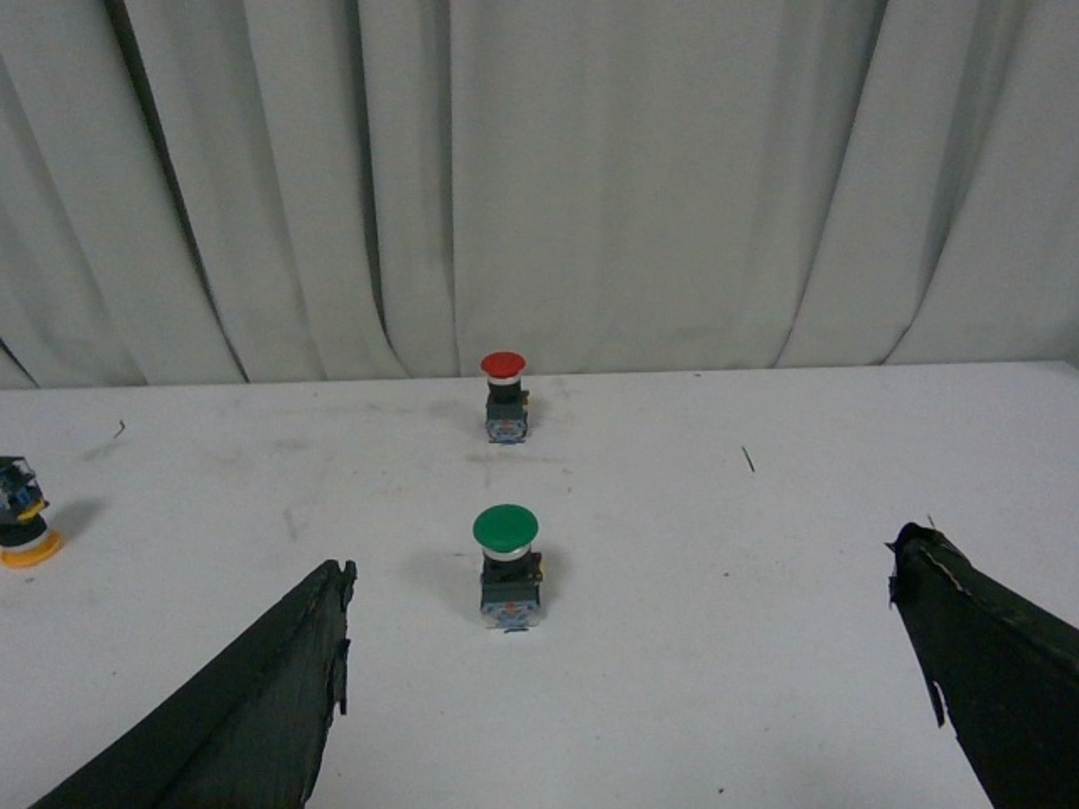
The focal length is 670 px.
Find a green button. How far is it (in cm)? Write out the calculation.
Pixel: (503, 530)
Edge pixels: (474, 528), (536, 528)
Apparent size = 536 - 474 = 62 px
Actual size ≈ 3.6 cm
Distance from the camera = focal length * actual size / apparent size = 670 * 3.6 / 62 = 38.9 cm
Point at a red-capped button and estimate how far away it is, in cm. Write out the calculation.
Pixel: (503, 363)
Edge pixels: (481, 365), (525, 365)
Apparent size = 525 - 481 = 44 px
Actual size ≈ 3.7 cm
Distance from the camera = focal length * actual size / apparent size = 670 * 3.7 / 44 = 56.3 cm
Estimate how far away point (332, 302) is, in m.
0.640
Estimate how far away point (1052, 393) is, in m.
0.644
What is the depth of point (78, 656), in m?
0.414
